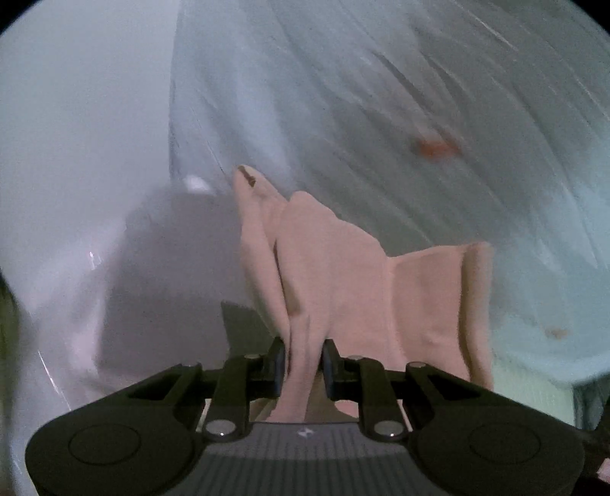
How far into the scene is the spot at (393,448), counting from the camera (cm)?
5.2 centimeters

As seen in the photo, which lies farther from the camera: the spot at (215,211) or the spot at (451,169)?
The spot at (215,211)

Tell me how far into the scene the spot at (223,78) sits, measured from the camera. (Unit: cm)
32.6 centimeters

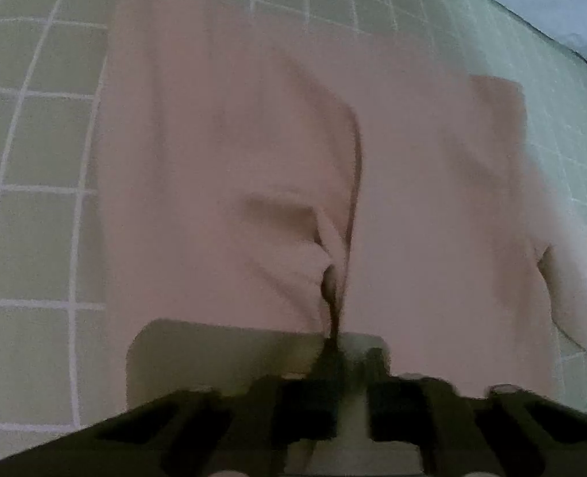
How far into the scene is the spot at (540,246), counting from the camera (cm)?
27.9 centimeters

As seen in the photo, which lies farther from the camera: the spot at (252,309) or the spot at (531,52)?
The spot at (531,52)

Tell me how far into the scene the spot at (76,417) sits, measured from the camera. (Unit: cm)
13.4 centimeters

